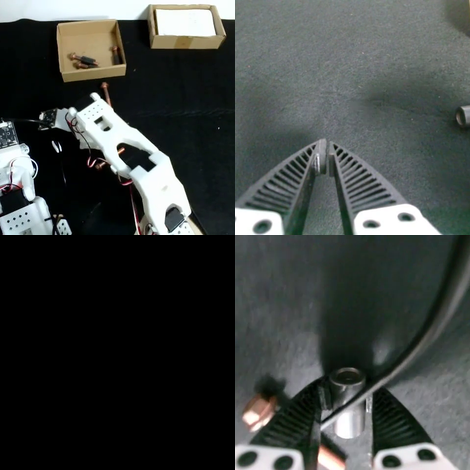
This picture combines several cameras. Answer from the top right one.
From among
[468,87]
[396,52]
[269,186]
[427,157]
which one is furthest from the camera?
[396,52]

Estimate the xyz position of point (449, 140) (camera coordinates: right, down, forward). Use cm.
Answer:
(7.8, 1.9, 18.5)

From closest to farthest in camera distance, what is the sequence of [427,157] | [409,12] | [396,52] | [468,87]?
1. [427,157]
2. [468,87]
3. [396,52]
4. [409,12]

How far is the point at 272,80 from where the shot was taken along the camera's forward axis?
228 millimetres

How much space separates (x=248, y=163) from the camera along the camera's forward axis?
0.618 feet

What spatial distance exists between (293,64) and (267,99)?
0.049m

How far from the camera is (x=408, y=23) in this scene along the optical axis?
0.817 ft

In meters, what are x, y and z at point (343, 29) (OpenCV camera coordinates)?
(-0.010, -0.101, 0.254)

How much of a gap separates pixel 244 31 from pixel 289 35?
5.9 centimetres

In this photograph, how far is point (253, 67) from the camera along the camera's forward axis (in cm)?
23.8

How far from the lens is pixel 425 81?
213mm

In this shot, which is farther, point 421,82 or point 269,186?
point 421,82

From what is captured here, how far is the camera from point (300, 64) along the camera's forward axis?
235 millimetres

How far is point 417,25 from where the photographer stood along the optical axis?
24.7cm

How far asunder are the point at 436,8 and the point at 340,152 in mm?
224

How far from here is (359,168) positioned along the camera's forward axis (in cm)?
10.1

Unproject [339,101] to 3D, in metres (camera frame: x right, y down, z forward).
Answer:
(-0.012, -0.015, 0.210)

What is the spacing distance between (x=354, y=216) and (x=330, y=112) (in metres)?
0.136

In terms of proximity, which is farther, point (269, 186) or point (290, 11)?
point (290, 11)

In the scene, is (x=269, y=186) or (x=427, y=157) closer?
(x=269, y=186)

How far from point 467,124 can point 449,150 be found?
0.025 metres

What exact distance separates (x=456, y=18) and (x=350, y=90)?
145mm

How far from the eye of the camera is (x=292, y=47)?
247 millimetres
